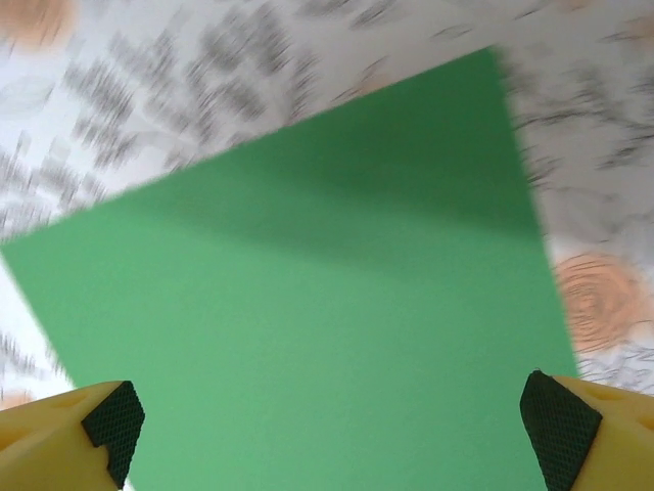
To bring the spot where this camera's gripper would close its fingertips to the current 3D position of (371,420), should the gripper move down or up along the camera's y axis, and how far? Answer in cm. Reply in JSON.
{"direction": "down", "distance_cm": 3.6}

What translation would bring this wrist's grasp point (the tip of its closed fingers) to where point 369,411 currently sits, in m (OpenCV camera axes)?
(0.015, 0.032, 0.068)

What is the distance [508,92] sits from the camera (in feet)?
0.43

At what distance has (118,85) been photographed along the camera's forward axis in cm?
13.6

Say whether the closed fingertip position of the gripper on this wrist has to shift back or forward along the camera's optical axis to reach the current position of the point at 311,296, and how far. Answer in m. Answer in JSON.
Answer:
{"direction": "forward", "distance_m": 0.058}

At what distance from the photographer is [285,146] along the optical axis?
0.453 feet

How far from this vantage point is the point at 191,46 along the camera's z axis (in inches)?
5.20

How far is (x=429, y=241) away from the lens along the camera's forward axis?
14.3 centimetres

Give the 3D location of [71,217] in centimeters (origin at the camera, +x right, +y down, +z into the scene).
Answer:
(-9.8, -1.0, 14.9)

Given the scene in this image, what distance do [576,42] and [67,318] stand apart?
21.0 centimetres

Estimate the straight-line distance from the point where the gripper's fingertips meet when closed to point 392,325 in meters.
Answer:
0.06

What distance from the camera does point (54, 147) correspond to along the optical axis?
143 mm

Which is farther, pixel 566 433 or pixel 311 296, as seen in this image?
pixel 311 296

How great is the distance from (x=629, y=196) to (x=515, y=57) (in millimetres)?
62

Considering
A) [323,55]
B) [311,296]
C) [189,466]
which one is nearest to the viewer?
[323,55]

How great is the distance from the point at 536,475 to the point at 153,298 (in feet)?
0.57

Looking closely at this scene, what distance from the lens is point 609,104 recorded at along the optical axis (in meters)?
0.13

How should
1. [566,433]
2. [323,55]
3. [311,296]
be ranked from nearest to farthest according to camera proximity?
[566,433] < [323,55] < [311,296]

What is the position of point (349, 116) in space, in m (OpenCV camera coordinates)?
(0.007, -0.043, 0.134)

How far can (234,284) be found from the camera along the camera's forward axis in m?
0.15

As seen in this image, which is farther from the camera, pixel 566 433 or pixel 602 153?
pixel 602 153

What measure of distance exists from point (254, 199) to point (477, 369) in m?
0.11

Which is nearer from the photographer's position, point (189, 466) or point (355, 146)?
point (355, 146)

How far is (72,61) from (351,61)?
96mm

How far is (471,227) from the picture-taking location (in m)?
0.14

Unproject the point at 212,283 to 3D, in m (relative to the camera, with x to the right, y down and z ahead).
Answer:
(-0.045, 0.015, 0.152)

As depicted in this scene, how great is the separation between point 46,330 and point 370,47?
6.55 inches
